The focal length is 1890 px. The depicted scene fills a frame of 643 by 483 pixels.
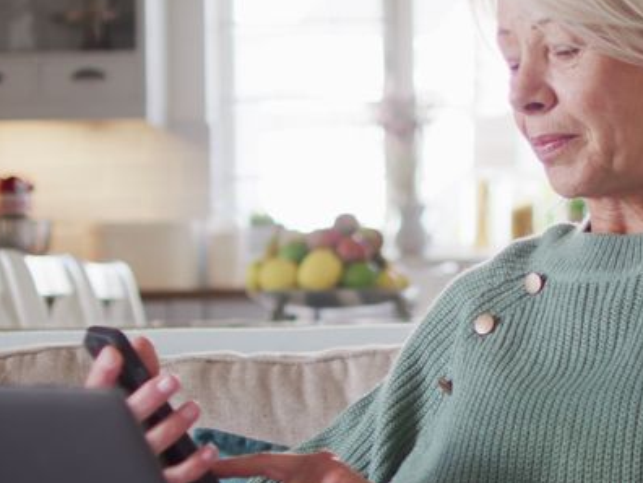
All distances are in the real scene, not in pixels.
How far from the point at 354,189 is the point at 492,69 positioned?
26.9 inches

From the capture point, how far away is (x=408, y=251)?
4.71m

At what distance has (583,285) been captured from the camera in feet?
4.97

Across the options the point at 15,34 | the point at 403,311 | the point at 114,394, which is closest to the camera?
the point at 114,394

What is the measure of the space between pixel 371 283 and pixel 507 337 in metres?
2.25

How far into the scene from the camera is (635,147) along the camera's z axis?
151 cm

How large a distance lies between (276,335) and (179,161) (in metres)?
4.73

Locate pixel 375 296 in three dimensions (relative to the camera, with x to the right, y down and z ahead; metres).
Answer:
(0.11, 0.11, 3.77)

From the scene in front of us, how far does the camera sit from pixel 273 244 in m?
3.96

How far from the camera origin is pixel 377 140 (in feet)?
23.2

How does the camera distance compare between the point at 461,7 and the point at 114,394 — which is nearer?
the point at 114,394

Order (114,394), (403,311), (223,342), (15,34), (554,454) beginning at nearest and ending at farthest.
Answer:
(114,394), (554,454), (223,342), (403,311), (15,34)

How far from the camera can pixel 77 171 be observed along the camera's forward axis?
6966mm

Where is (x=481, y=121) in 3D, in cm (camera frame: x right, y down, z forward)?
(58, -44, 690)

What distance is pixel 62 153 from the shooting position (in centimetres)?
696

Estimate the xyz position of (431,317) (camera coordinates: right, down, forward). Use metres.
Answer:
(0.10, 0.07, 1.64)

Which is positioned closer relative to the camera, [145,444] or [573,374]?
[145,444]

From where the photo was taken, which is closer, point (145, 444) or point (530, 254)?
point (145, 444)

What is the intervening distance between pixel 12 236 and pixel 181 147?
2.68 feet

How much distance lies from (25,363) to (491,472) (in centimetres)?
73

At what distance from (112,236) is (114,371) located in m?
5.54

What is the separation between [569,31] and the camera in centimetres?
151

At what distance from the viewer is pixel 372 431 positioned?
1.65m
